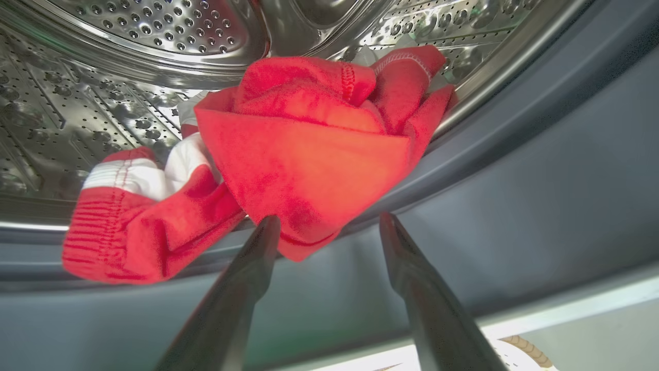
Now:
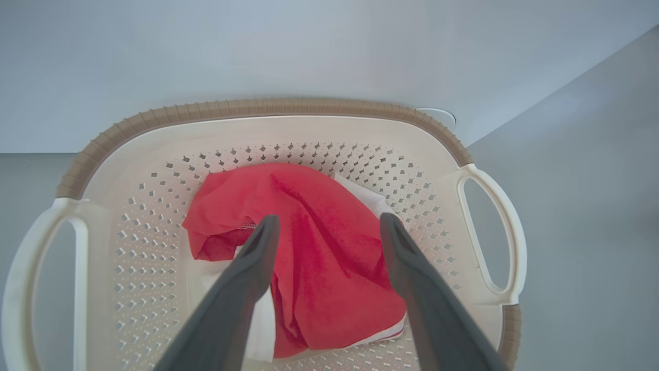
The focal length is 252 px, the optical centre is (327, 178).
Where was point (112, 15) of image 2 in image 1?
out of view
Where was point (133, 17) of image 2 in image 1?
out of view
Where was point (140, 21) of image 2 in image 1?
out of view
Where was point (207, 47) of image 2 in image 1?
out of view
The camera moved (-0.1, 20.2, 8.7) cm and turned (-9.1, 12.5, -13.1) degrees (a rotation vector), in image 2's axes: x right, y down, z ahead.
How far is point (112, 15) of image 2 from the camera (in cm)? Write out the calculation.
Same point in image 1: out of view, so can't triangulate
Depth by eye: about 11.1 cm
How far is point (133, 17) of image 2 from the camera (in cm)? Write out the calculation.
Same point in image 1: out of view, so can't triangulate
Depth by eye: about 11.4 cm
